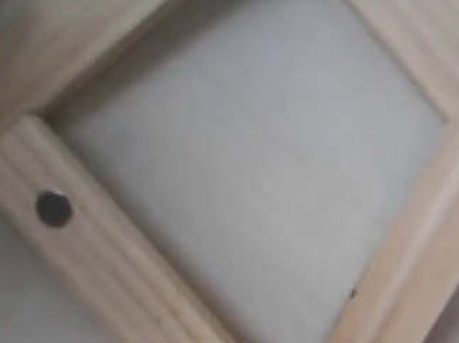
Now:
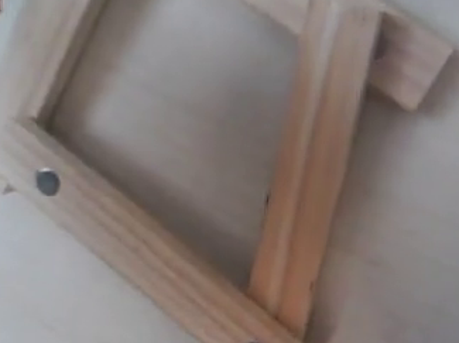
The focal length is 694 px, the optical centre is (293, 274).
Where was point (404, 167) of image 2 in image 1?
out of view
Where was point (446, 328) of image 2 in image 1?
out of view
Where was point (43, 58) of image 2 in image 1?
[99, 37]
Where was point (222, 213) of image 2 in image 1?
[278, 290]
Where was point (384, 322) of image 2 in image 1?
out of view
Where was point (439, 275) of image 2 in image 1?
out of view
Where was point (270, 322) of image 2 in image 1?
out of view
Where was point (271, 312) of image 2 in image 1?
out of view
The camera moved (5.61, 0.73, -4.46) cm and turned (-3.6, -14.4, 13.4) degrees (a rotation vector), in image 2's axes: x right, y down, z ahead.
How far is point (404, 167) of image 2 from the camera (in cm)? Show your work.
Same point in image 1: out of view, so can't triangulate
Depth by eye ≈ 18.3 cm
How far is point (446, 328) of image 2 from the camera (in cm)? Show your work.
Same point in image 1: out of view, so can't triangulate
Depth by eye ≈ 19.2 cm
